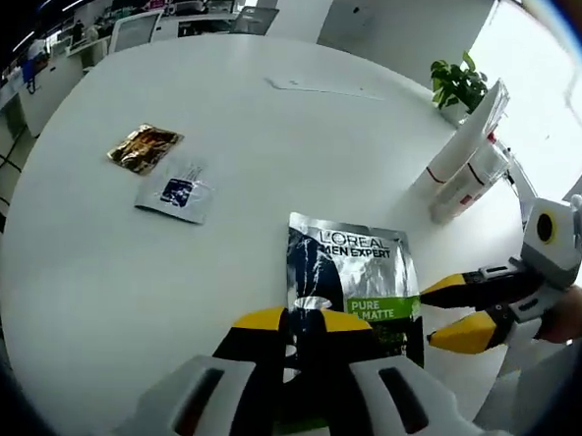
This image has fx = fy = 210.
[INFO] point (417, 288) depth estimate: 150 millimeters
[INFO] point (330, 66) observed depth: 473 millimeters
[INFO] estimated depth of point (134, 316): 92 millimeters
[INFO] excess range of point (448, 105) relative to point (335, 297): 467 millimeters
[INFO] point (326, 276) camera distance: 138 millimeters
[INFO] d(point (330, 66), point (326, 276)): 589 millimeters
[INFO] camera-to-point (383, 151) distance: 260 millimeters
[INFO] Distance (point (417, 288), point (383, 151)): 190 millimeters
